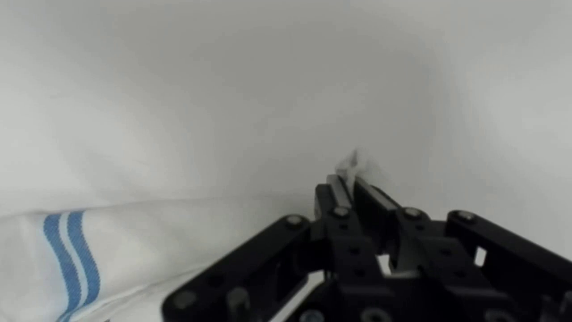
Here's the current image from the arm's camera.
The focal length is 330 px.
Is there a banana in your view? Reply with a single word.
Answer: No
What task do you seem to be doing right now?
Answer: Handling a cloth, perhaps folding it
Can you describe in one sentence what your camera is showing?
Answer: A black gripper is pinching part of a white cloth with two blue stripes, against a plain pale background.
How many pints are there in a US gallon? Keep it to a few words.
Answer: Eight pints
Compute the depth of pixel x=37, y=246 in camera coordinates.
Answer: Around 23.0 cm.
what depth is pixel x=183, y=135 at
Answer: The depth is 23.8 cm.
